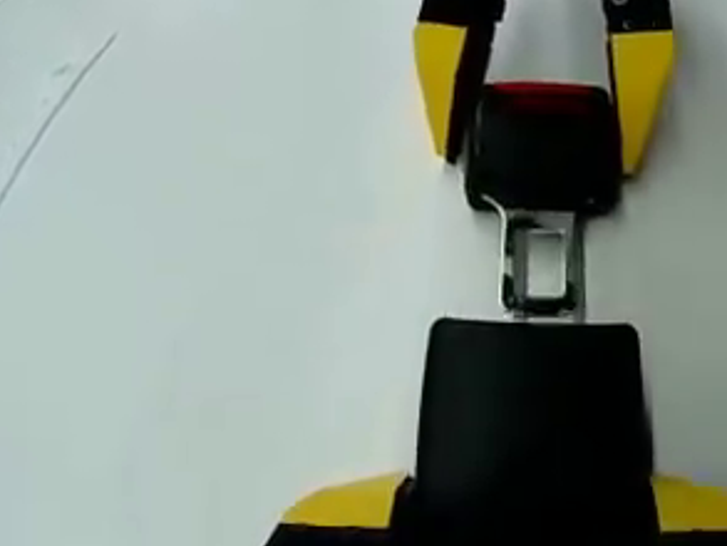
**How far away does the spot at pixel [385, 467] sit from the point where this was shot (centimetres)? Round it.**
From the viewpoint of this photo, the spot at pixel [385, 467] is 14 cm away.

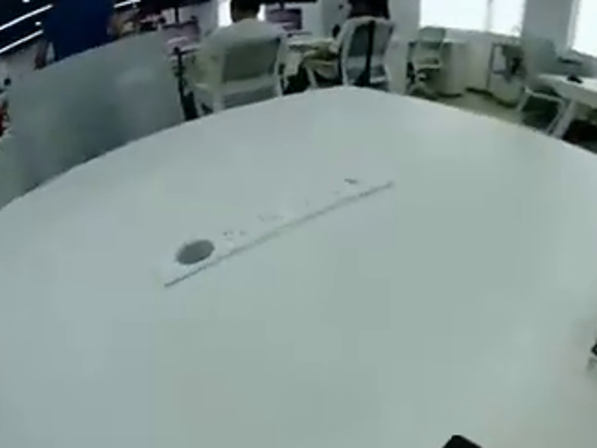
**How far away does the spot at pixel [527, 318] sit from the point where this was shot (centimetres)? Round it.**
From the viewpoint of this photo, the spot at pixel [527, 318] is 26 cm away.

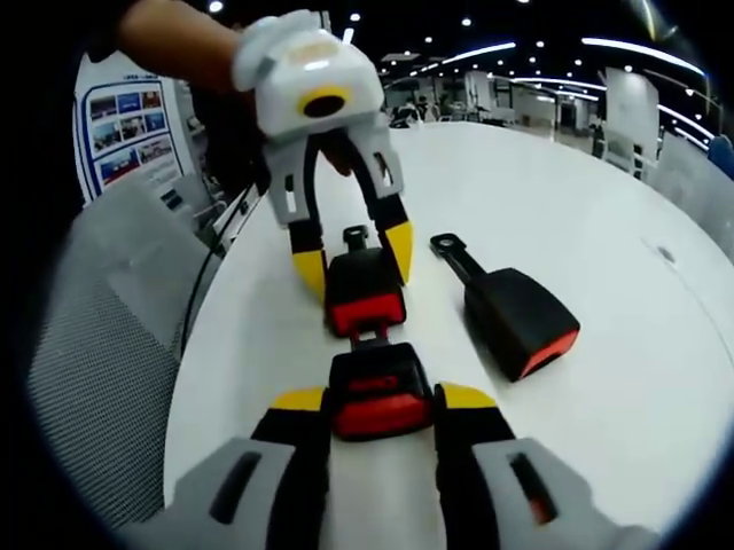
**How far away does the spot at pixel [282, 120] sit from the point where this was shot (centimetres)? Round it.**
From the viewpoint of this photo, the spot at pixel [282, 120] is 10 cm away.

